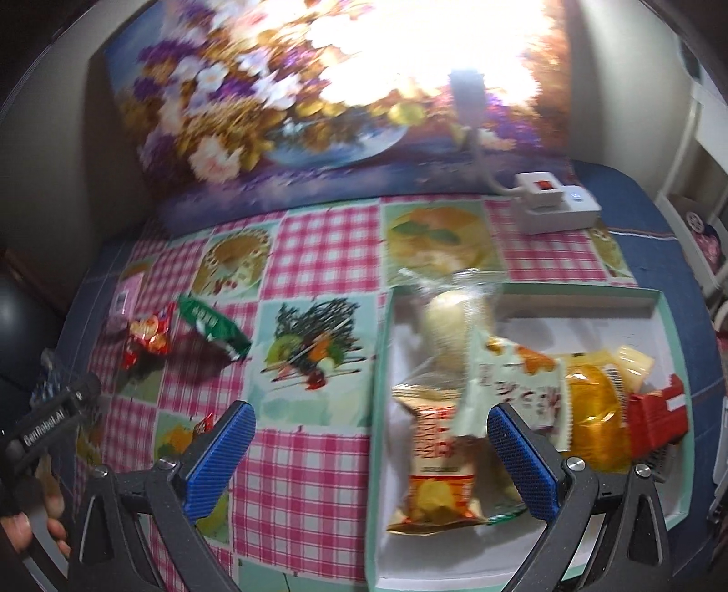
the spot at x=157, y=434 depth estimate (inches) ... 8.8
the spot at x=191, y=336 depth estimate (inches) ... 10.7
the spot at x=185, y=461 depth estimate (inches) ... 2.5
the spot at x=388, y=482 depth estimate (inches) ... 6.9
